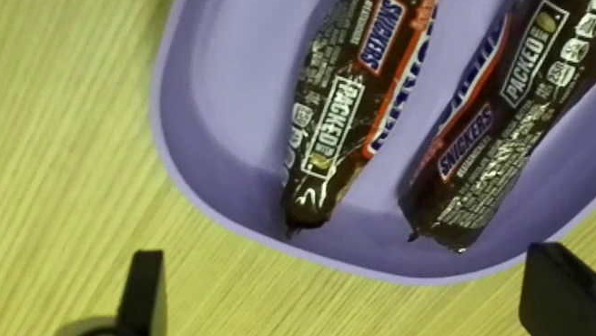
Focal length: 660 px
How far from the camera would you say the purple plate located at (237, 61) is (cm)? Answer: Close to 24.9 cm.
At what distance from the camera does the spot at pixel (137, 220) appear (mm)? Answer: That's 282 mm.
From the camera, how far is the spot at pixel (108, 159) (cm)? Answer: 26.3 cm or so.
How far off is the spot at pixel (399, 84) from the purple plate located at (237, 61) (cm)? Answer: Around 6.1 cm.
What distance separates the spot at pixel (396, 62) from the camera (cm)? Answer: 22.4 cm, roughly.
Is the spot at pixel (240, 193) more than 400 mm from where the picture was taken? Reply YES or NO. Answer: NO
